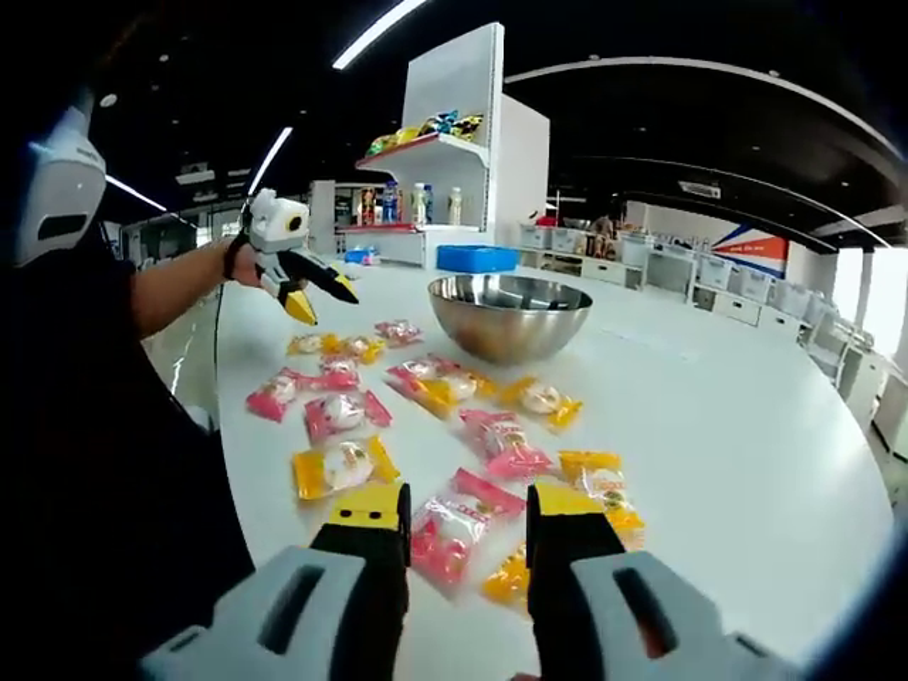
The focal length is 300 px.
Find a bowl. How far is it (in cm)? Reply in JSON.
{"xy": [502, 318], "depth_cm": 27.8}
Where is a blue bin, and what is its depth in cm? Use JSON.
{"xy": [458, 258], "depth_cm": 103.1}
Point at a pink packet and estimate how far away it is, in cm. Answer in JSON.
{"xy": [456, 518], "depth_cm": 14.3}
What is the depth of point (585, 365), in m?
0.373
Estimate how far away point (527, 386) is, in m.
0.284
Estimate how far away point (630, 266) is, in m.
2.073
